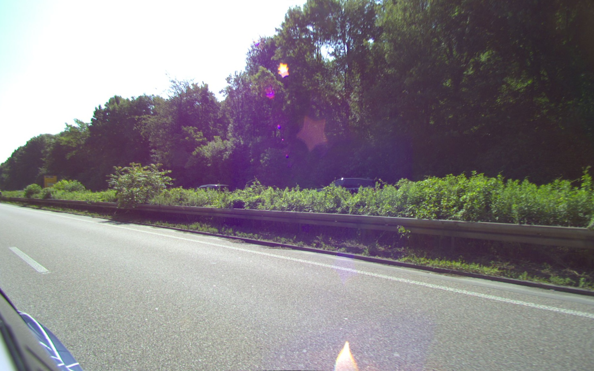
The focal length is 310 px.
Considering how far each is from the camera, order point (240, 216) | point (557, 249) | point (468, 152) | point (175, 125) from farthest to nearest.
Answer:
point (175, 125) > point (468, 152) > point (240, 216) > point (557, 249)

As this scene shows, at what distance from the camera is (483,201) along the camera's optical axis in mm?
6014

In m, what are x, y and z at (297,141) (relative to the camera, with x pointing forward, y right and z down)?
(32.21, 0.48, -4.33)

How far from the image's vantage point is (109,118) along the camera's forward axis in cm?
6632

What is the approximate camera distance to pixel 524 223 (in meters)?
5.63

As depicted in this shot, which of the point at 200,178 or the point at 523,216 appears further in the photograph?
the point at 200,178

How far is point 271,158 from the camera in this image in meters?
31.5

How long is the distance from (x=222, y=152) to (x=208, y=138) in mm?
21703

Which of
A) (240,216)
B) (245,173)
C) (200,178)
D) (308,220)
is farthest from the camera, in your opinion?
(200,178)

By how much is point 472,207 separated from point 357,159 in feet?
65.6

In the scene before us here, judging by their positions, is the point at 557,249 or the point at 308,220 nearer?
the point at 557,249

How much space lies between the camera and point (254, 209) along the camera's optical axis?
993 centimetres

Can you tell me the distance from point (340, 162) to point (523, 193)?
2251 cm

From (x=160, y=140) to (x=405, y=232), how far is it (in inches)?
1983

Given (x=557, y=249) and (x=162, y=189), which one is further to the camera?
(x=162, y=189)

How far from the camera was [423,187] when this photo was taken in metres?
7.13

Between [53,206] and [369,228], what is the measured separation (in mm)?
31398

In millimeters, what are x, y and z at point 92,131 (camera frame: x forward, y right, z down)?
(67771, -43828, -11357)

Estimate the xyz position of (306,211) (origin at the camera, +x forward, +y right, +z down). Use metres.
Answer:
(8.61, 0.39, 0.74)

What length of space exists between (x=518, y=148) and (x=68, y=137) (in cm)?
9393

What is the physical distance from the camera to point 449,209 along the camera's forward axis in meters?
6.81

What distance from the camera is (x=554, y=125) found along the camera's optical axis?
754 inches

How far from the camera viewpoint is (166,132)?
164 ft
